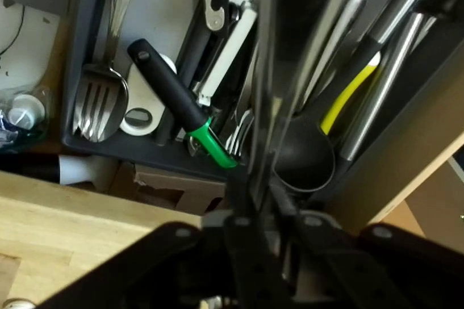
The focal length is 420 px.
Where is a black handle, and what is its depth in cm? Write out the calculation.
Pixel: (176, 97)
Endpoints: (134, 42), (200, 126)
Apparent span = √((200 - 134)² + (126 - 42)²) = 107 px
Real span ≈ 10.6 cm
Distance from the camera = focal length · real span / apparent span = 420 · 10.6 / 107 = 41.6 cm
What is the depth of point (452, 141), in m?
0.391
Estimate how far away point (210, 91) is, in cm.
43.5
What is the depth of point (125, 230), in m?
0.311
